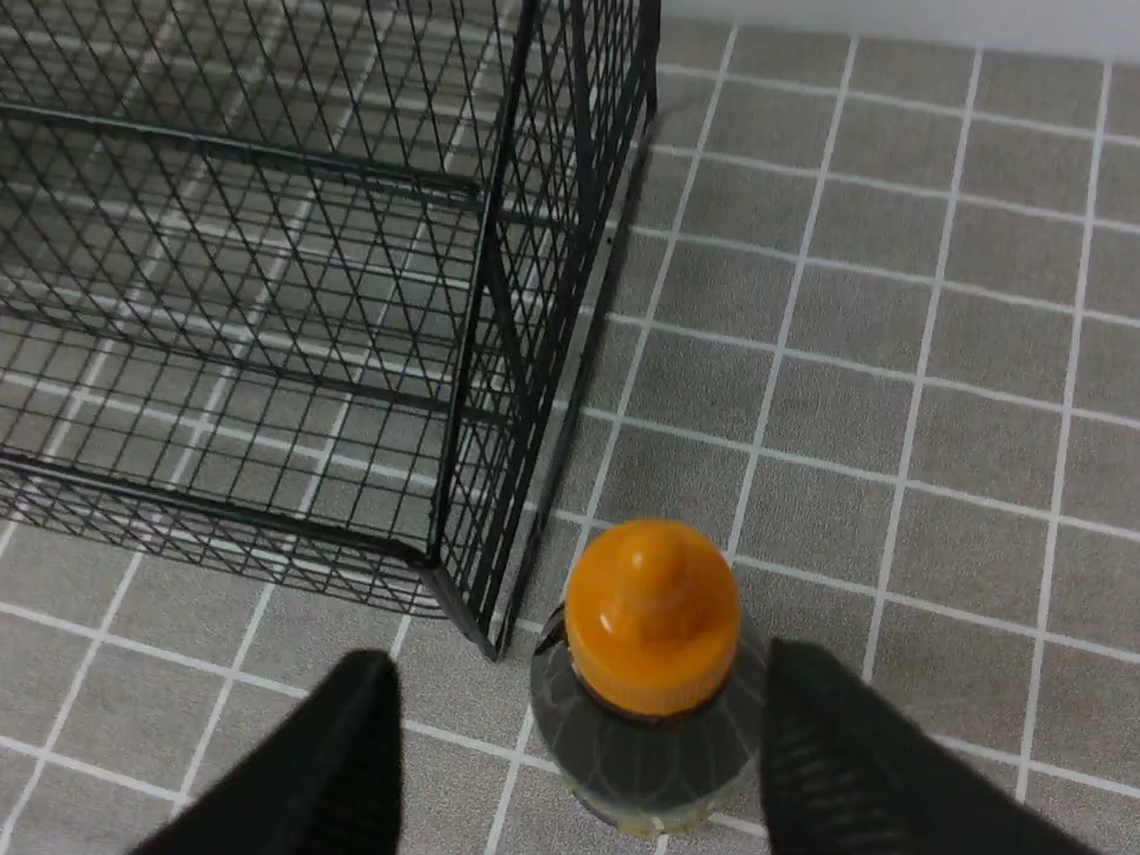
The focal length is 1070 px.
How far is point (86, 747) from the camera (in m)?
0.343
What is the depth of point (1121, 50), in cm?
42.1
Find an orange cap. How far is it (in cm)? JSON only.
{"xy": [654, 603], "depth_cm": 17.8}
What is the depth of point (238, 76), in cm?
44.6
